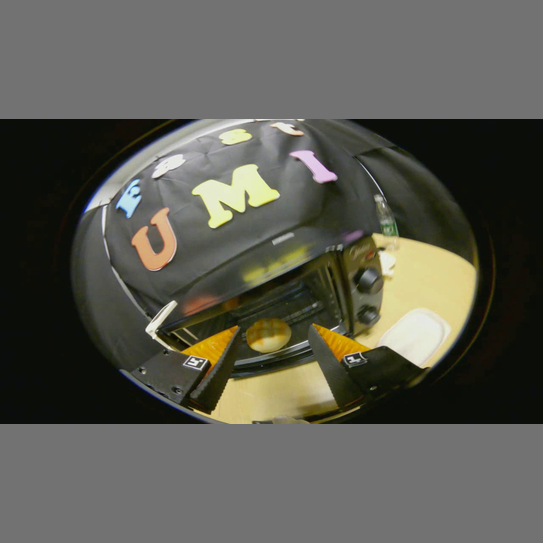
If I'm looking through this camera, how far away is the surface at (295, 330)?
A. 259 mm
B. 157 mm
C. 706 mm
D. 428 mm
A. 259 mm
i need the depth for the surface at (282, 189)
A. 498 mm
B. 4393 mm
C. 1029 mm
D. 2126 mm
A. 498 mm
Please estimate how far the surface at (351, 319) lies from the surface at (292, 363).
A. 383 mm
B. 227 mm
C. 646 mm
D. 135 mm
D. 135 mm
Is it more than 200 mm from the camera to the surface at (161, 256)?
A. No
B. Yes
B. Yes
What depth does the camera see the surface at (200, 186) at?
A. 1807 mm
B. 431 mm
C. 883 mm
B. 431 mm
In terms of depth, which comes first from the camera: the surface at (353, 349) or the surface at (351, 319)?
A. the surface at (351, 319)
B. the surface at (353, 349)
B. the surface at (353, 349)
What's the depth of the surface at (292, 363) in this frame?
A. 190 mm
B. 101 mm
A. 190 mm
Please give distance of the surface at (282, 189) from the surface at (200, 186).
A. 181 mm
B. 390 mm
B. 390 mm
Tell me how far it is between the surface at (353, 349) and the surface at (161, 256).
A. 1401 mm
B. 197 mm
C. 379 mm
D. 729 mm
D. 729 mm
